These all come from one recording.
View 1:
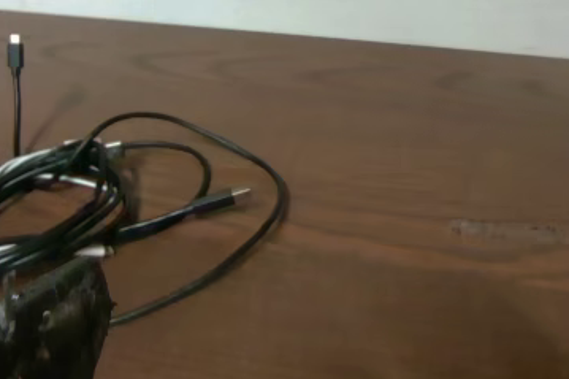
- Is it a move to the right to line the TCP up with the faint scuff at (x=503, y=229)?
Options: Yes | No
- Yes
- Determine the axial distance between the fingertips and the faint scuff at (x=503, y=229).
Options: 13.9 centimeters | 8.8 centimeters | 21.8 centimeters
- 21.8 centimeters
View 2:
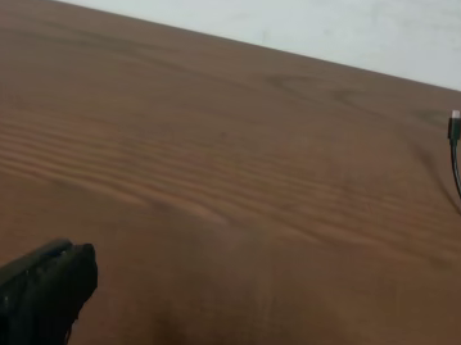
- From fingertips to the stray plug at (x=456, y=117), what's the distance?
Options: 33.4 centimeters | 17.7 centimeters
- 33.4 centimeters
